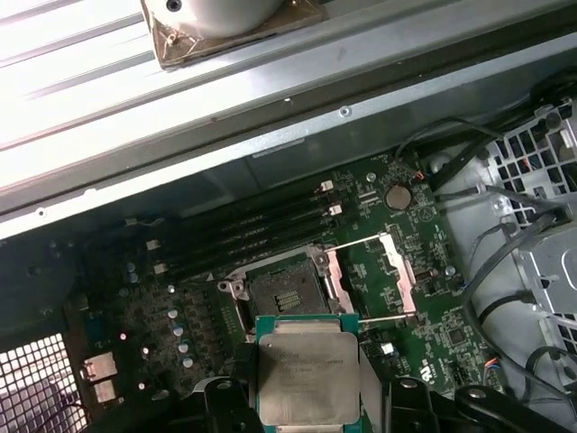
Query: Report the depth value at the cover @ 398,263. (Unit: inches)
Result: 11.6 in
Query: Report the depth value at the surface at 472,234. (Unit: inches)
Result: 12.2 in
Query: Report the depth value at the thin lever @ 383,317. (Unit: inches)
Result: 11.5 in
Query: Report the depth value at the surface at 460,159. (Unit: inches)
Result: 12.1 in
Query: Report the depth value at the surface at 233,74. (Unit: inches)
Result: 13.2 in
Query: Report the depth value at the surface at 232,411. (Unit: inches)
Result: 3.7 in
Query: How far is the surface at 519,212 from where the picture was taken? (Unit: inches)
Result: 11.6 in
